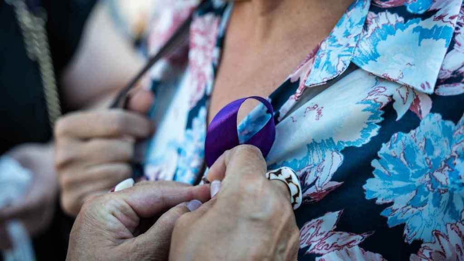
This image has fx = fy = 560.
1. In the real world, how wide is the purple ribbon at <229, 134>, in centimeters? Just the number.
4.6
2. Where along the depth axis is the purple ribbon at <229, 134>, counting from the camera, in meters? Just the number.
0.361
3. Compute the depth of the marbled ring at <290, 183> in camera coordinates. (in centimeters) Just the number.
32.8
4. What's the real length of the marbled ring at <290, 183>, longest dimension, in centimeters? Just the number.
2.4
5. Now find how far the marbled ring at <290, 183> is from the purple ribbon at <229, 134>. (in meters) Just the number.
0.056
